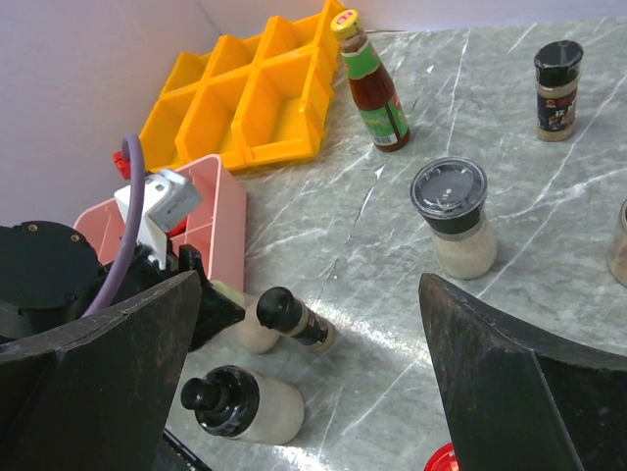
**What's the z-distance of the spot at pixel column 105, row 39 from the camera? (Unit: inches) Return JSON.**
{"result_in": 28.3}

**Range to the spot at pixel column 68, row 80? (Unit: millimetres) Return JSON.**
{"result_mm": 686}

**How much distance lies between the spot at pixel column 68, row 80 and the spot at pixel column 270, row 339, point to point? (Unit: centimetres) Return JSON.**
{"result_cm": 60.5}

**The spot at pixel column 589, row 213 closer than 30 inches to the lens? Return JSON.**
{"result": true}

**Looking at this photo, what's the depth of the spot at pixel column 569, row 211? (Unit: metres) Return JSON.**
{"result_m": 0.397}

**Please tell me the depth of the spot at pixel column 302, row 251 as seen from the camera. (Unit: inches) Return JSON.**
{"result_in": 20.5}

